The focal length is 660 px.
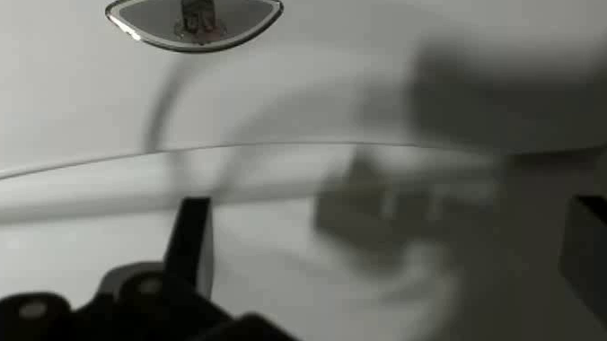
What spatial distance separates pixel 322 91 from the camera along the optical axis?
0.367m

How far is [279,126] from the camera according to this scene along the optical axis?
14.36 inches

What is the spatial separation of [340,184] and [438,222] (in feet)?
0.224

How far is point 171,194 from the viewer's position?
1.184ft

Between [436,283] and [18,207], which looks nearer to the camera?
[18,207]

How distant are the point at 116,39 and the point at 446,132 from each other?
19.3cm

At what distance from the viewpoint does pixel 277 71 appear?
1.183ft

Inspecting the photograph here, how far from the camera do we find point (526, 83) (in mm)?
392

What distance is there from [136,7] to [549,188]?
268mm

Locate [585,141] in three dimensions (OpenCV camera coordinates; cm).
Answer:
(17.1, -1.8, 41.0)

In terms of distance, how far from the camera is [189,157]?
357mm

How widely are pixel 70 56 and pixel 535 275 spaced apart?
31.4 cm

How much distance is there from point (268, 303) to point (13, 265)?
14.5 cm

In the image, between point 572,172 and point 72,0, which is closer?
point 72,0

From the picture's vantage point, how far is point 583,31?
39.1 centimetres

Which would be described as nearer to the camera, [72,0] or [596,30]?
[72,0]

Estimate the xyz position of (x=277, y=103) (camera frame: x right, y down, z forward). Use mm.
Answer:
(-14, -37, 363)

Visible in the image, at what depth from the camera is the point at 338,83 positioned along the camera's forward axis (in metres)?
0.368

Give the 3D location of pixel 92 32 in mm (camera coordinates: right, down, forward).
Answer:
(-111, -73, 339)

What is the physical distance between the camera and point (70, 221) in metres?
0.351

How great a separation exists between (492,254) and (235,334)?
1.149 feet
